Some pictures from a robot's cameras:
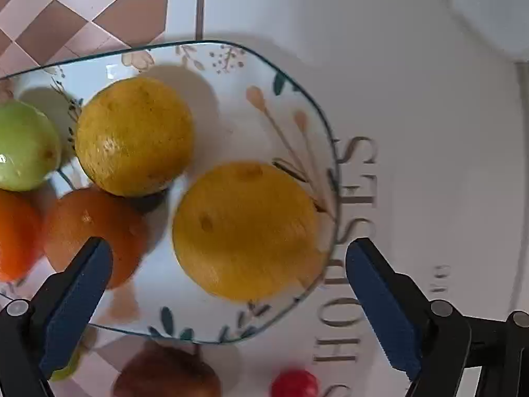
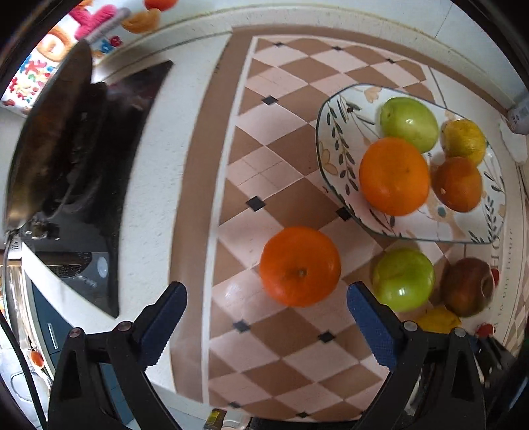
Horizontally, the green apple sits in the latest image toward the right.
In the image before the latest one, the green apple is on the left.
